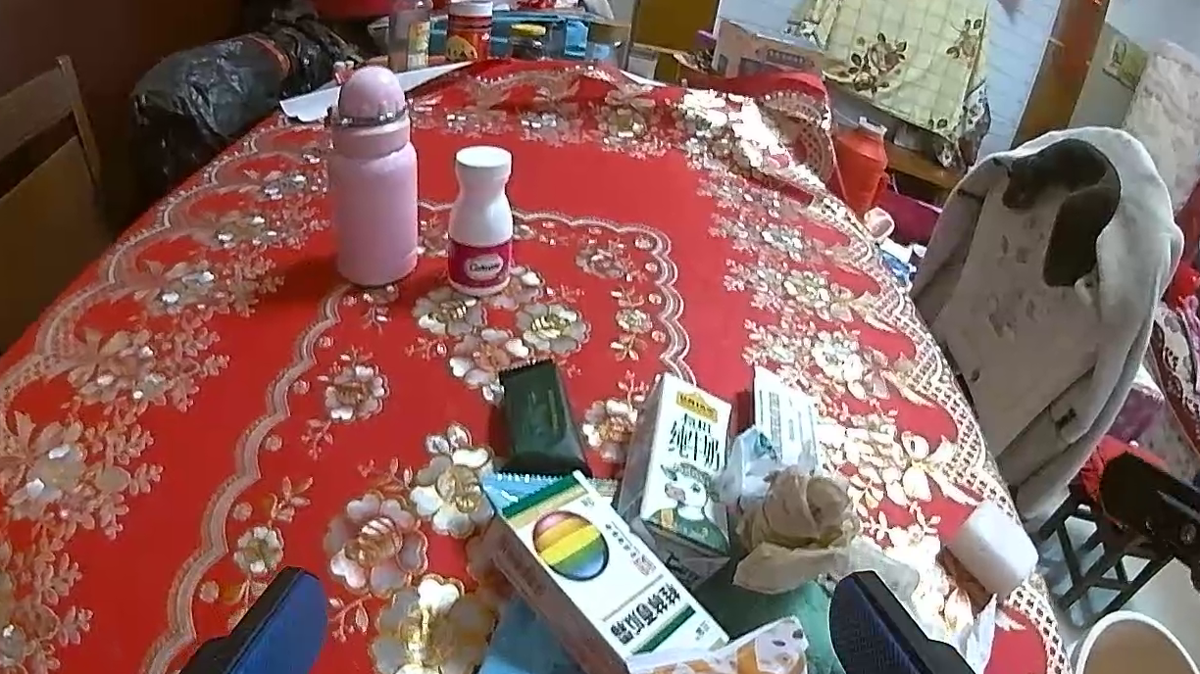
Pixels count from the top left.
<question>Jaw opening for the rainbow circle seen at (568, 540)? Give it in cm.</question>
<answer>approx. 3.2cm</answer>
